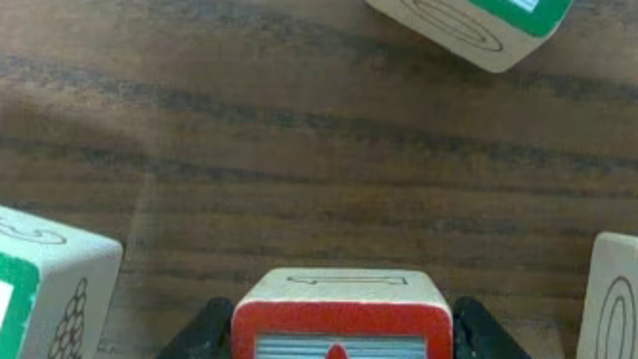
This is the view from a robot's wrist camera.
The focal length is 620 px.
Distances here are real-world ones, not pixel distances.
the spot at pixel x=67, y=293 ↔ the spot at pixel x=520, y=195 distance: 0.08 m
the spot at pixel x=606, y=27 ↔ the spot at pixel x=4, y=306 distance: 0.11 m
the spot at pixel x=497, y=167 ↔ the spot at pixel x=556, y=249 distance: 0.02 m
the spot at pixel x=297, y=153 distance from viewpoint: 0.11 m
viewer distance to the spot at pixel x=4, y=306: 0.09 m
